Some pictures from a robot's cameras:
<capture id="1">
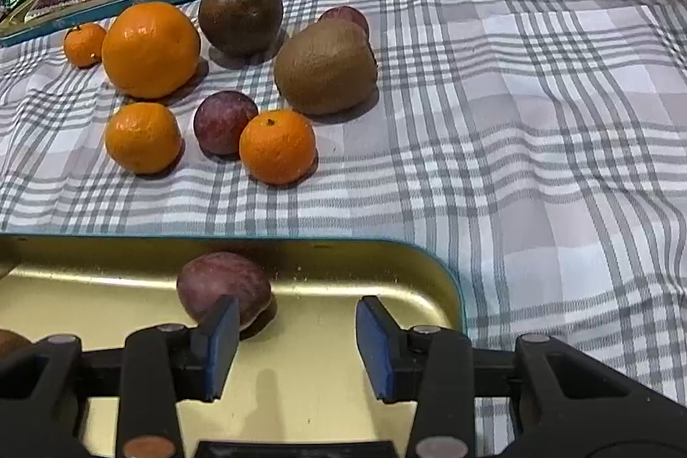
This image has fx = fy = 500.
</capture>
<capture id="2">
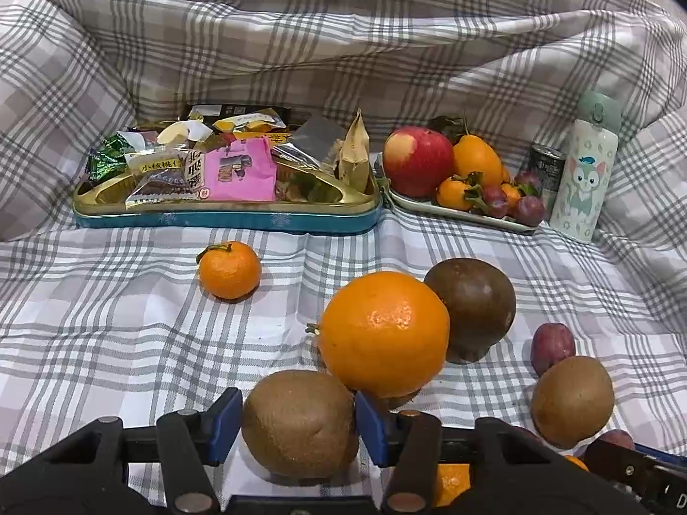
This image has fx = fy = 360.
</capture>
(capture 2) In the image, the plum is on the right.
